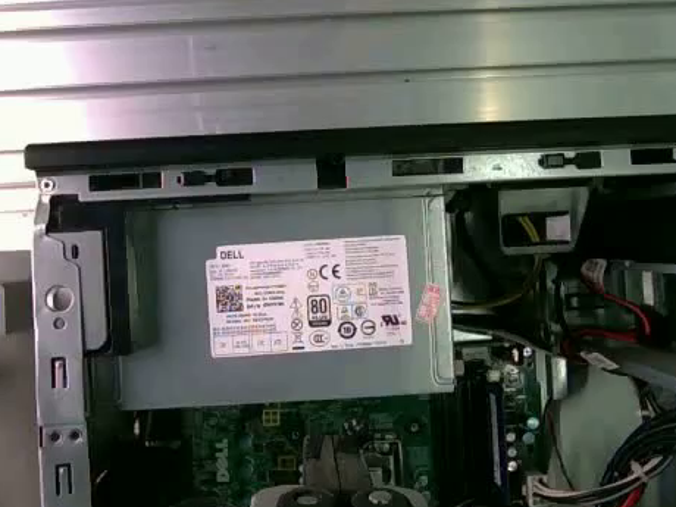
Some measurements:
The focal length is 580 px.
[request] Say the depth of the point at <374, 119>. [mm] A rough figure will do.
[reply] The camera is 386 millimeters from the point at <374, 119>.
[request] What's the distance to the green motherboard at <271, 435> from the camera position, in mm? A rough figure will do.
[reply] Depth: 365 millimeters.
[request] From the camera's viewpoint, is the point at <664, 155> closer in than the point at <550, 407>?
[reply] yes
[request] What's the camera's distance to the point at <53, 465>, in mm? A rough figure will do.
[reply] It's roughly 202 millimeters from the lens.
[request] What's the distance from my viewpoint to the point at <177, 457>, in mm? A rough figure will do.
[reply] 294 millimeters.
[request] Which one is less deep in the scene, the point at <59, 293> or the point at <573, 478>?
[reply] The point at <59, 293> is the nearer one.
[request] How far apart are the green motherboard at <271, 435> and the point at <374, 119> in real space, point to point, in mm? A rough figure will do.
[reply] Close to 214 millimeters.
